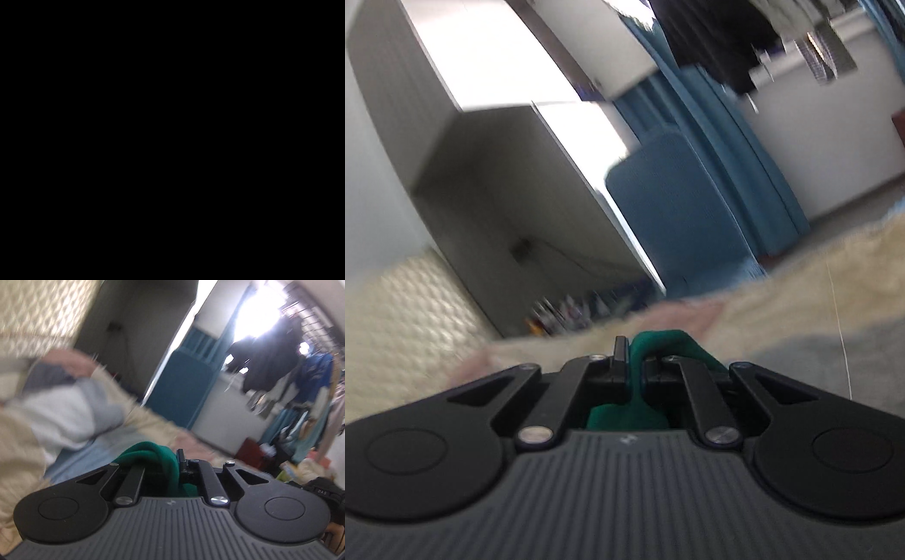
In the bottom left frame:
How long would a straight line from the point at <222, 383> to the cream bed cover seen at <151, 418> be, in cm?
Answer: The distance from the point at <222, 383> to the cream bed cover seen at <151, 418> is 178.7 centimetres.
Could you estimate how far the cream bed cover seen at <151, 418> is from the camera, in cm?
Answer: In this image, the depth of the cream bed cover seen at <151, 418> is roughly 60.0 centimetres.
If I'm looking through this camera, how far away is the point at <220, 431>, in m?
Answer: The point at <220, 431> has a depth from the camera of 2.340 metres.
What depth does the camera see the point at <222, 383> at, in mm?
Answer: The camera sees the point at <222, 383> at a depth of 2150 millimetres.
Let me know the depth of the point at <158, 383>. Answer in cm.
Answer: From the viewpoint of this photo, the point at <158, 383> is 121.3 centimetres away.
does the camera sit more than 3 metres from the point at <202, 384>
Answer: No.
